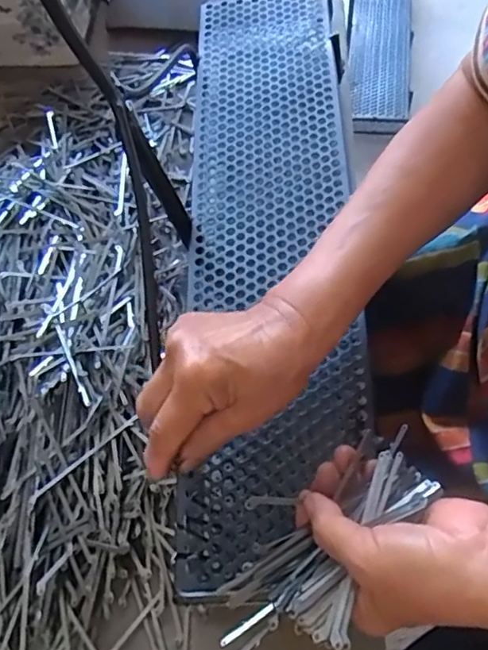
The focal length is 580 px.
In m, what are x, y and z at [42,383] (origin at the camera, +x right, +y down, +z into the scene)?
(-0.166, 0.048, 0.490)

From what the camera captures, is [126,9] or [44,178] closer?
[44,178]

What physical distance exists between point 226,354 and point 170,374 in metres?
0.036

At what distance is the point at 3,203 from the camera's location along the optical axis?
626 millimetres

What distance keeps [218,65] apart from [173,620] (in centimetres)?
51.1

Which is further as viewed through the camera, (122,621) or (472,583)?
(122,621)

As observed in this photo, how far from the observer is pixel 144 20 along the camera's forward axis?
0.734m

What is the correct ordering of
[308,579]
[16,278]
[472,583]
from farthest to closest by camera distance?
[16,278] → [308,579] → [472,583]

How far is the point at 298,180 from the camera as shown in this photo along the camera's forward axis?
518 mm

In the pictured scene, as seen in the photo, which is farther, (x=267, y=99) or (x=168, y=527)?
(x=267, y=99)

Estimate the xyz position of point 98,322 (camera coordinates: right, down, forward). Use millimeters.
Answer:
(-130, -3, 525)

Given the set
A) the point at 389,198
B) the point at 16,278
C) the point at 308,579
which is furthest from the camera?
the point at 16,278

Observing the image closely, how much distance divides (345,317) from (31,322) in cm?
30.9

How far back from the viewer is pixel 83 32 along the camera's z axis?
71.4cm

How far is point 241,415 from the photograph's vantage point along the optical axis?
0.338 metres

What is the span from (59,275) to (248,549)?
0.325 metres

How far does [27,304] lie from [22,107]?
0.303 meters

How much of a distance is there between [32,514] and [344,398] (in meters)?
0.255

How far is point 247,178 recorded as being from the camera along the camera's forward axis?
0.525m

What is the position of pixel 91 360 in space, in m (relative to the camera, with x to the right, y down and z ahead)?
(-0.132, 0.030, 0.508)

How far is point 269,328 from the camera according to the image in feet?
1.143

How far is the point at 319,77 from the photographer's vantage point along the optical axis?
0.564 metres

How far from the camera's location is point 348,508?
1.164 ft
